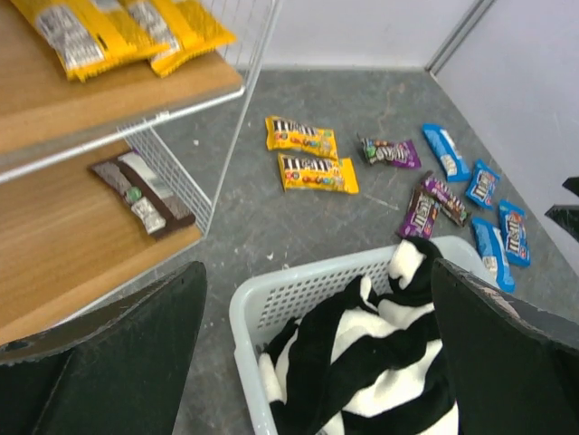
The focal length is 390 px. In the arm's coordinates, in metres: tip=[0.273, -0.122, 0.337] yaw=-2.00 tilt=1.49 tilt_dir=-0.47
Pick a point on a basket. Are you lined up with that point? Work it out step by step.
Basket: pixel (280, 294)
Where the gripper would land if lowered straight down: (202, 405)
Error right in the picture ≈ 0.055 m
Error up in the picture ≈ 0.098 m
Picture right, in the arm's axes = (cos(yaw), sin(yaw)) = (cos(-2.00), sin(-2.00)) = (-0.416, -0.909)
Picture up, in the arm's axes = (-sin(yaw), cos(yaw)) = (0.909, -0.416)
Move = error right × picture right + error up × picture up = 0.055 × (-0.416, -0.909) + 0.098 × (0.909, -0.416) = (0.066, -0.091) m
New position = tip + move = (0.273, -0.122) + (0.066, -0.091) = (0.339, -0.213) m
Distance to move = √(0.066² + (-0.091)²) = 0.112 m
Lined up (within 0.02 m)? 0.112 ≥ 0.02, so no
